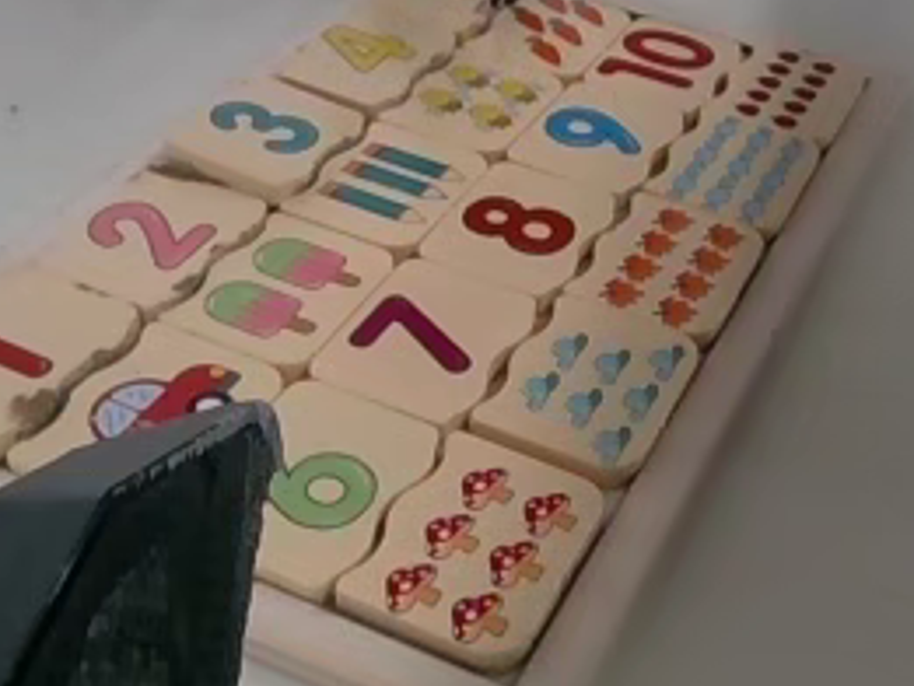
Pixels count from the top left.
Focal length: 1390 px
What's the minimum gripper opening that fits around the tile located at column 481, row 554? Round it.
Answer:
Just about 3 cm.
